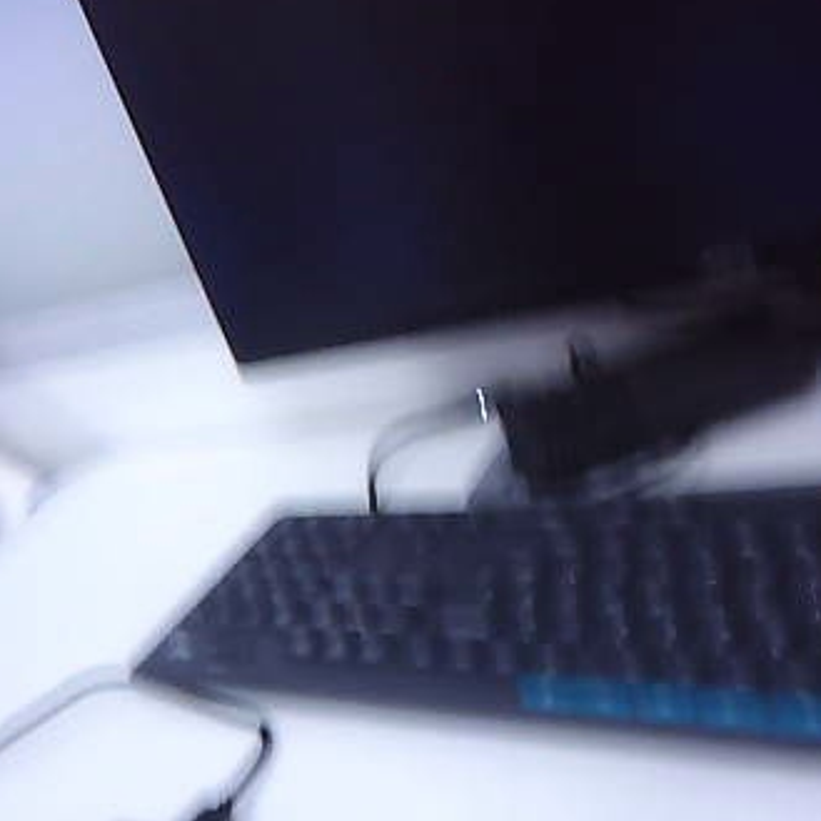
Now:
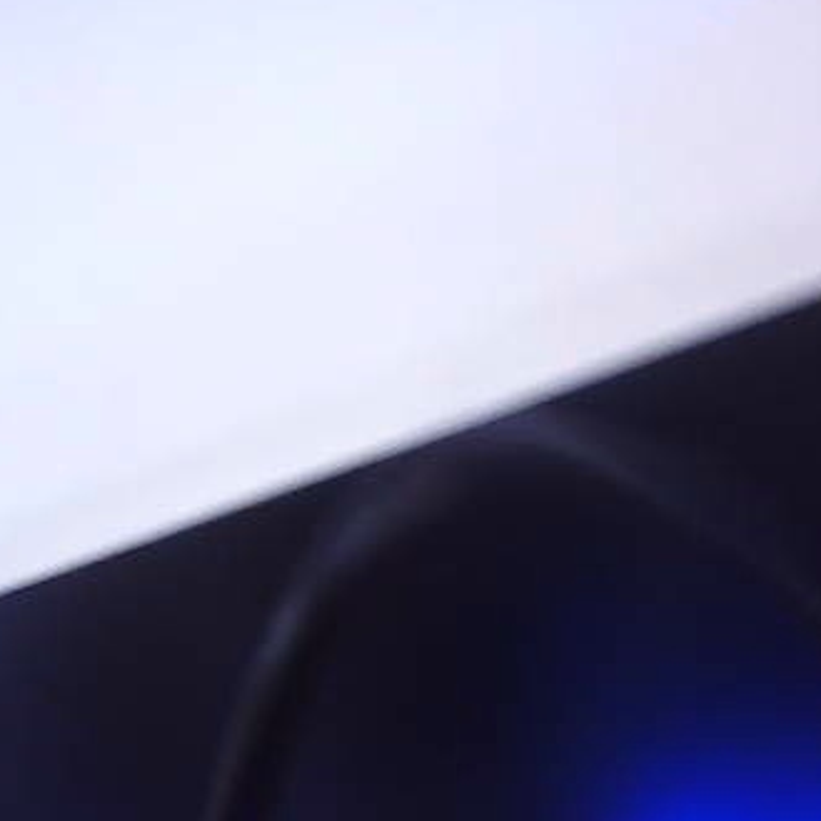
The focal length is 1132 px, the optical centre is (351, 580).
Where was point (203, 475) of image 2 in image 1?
out of view
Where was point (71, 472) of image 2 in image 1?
out of view
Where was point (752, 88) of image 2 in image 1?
out of view
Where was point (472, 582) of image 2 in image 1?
out of view
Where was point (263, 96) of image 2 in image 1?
out of view
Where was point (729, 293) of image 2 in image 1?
out of view
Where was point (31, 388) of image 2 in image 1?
out of view
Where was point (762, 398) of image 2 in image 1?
out of view
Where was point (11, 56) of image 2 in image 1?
out of view
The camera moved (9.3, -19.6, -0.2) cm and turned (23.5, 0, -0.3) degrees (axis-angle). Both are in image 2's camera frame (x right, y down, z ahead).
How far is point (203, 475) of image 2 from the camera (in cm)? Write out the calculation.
Same point in image 1: out of view, so can't triangulate
Estimated depth ≈ 64.4 cm
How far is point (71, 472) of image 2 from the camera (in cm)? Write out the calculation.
Same point in image 1: out of view, so can't triangulate
Estimated depth ≈ 68.1 cm
